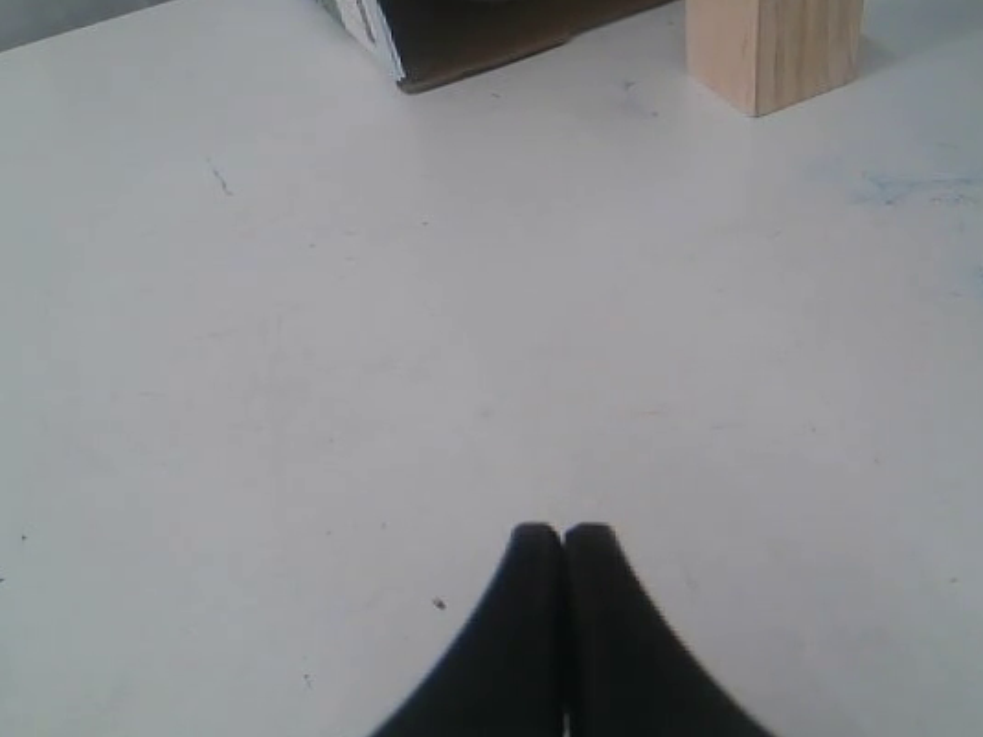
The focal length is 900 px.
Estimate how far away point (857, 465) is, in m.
0.284
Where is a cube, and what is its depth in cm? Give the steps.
Pixel: (774, 13)
Edge pixels: (686, 32), (858, 32)
Span in pixels = 858 - 686 = 172 px
True span ≈ 8.4 cm
Distance = focal length × true span / span in pixels = 900 × 8.4 / 172 = 44.0 cm
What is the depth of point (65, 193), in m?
0.465
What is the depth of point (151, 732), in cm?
24.4
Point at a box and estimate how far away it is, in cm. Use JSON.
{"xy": [438, 13], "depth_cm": 56.5}
